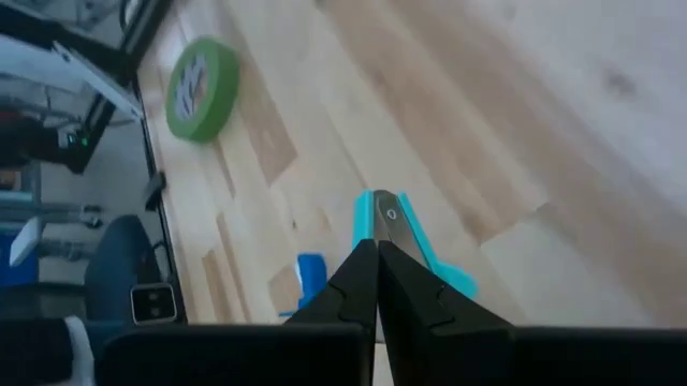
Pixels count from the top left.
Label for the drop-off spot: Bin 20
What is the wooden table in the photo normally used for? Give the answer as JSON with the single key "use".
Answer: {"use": "holding things and working on"}
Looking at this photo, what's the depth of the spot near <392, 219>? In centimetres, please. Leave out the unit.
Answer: 11.9
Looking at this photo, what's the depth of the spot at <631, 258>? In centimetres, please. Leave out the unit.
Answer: 14.1
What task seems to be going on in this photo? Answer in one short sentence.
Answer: The black gripper seems to be reaching for a teal and metal object on the wooden surface.
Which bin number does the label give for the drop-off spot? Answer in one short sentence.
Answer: The label gives bin number 20.
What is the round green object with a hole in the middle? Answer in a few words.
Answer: A roll of tape
